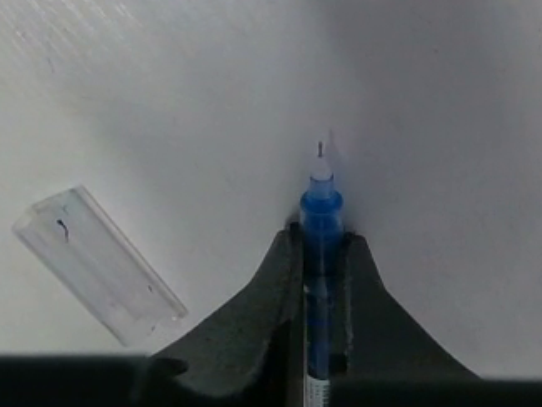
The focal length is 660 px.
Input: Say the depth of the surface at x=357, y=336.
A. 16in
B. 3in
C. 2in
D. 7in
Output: B
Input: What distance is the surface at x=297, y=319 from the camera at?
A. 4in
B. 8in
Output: A
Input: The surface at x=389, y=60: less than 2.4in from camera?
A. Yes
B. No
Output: B
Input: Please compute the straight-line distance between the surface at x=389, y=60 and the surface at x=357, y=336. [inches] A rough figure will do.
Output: 2in
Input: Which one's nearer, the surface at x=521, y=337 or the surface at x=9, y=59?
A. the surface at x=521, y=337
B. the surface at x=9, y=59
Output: B
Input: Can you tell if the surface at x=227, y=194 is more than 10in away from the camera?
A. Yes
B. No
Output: B
